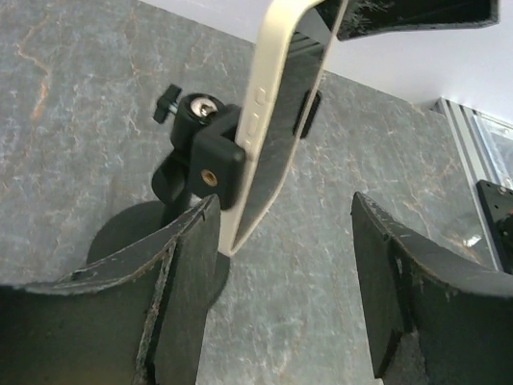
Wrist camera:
1. From the wrist camera view, how far is the phone stand near [204, 165] from the fingertips, in inches?
1.7 inches.
